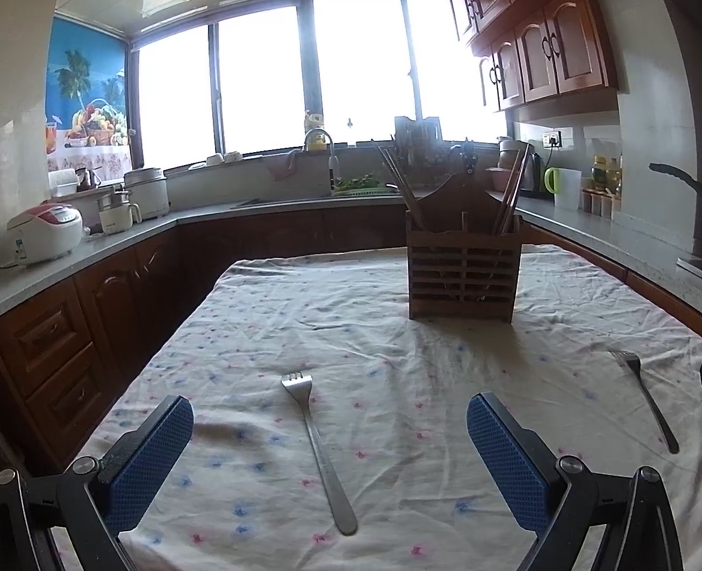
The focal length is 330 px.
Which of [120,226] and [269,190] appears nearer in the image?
[120,226]

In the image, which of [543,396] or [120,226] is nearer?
[543,396]

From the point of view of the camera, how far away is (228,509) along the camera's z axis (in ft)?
0.559

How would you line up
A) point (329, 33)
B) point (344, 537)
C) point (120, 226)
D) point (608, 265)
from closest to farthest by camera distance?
point (344, 537), point (608, 265), point (120, 226), point (329, 33)

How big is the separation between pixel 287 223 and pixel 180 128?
133.2 centimetres

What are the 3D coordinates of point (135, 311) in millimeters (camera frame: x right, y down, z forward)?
(-829, 92, 1087)

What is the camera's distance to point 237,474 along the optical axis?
0.660ft

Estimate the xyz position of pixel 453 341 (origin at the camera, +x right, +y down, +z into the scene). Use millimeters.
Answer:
(118, 63, 364)

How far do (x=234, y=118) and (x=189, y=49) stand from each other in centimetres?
69.4

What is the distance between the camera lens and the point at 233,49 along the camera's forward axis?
1.755m

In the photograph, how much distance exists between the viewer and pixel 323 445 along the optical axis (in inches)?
9.05

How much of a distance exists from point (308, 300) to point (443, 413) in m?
0.293

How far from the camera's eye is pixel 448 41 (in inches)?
67.82

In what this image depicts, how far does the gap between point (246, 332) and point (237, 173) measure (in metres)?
1.735

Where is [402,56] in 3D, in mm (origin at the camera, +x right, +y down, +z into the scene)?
(366, -1501, 1787)

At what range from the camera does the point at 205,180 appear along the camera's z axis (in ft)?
6.202

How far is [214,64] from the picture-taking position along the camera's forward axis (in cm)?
176.5

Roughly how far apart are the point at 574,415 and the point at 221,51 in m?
2.553

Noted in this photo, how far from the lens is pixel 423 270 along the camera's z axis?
404 millimetres

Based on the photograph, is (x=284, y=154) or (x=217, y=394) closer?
(x=217, y=394)

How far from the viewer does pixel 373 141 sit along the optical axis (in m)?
1.953

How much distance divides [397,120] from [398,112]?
0.269m

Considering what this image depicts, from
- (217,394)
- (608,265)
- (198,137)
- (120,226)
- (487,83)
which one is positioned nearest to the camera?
(217,394)
